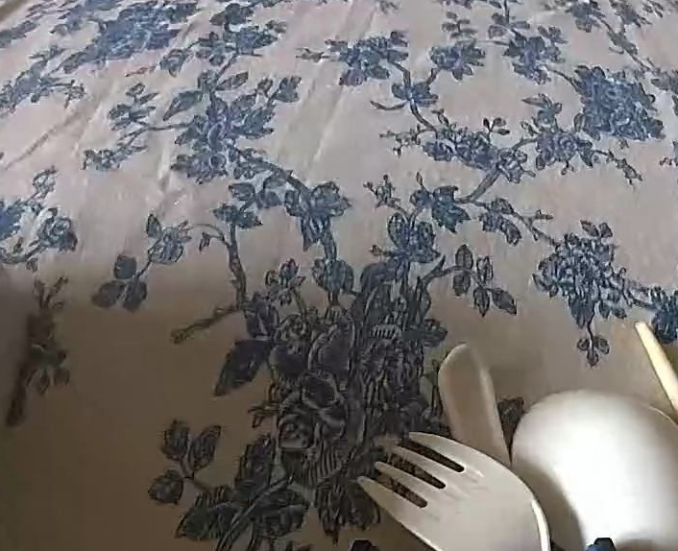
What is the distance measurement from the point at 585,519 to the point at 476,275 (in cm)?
8.5

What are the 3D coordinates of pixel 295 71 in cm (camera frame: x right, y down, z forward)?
(-2.2, -8.6, 23.8)

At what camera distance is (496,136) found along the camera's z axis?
22.2 centimetres

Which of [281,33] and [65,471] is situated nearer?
[65,471]

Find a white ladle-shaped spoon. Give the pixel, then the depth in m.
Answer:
(619, 467), 0.112 m

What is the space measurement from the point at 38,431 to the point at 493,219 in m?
0.15

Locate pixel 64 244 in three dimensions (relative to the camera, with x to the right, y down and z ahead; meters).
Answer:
(-0.088, -0.014, 0.175)

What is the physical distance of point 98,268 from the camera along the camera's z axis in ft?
0.56

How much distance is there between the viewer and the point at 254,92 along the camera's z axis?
0.23 m

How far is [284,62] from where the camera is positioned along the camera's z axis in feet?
0.79

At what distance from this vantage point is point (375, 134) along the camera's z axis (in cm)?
21.5

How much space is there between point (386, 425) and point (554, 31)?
253 mm

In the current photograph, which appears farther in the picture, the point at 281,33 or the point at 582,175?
the point at 281,33

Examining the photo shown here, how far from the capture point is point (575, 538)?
0.361 feet

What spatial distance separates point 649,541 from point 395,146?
15.6 centimetres

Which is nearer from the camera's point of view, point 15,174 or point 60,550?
point 60,550

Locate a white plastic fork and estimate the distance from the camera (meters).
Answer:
[467,495], 0.121 meters

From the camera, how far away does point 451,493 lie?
0.403 ft

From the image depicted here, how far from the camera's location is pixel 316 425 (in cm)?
14.2
